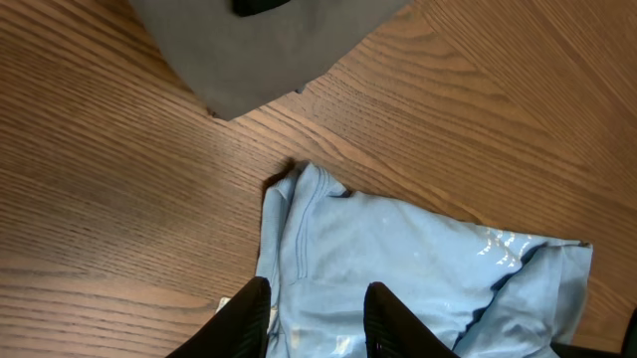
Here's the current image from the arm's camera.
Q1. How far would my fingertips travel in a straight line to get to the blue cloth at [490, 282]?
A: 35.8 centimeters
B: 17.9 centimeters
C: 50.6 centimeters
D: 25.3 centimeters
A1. A

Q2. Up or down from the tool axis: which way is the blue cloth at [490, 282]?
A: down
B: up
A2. A

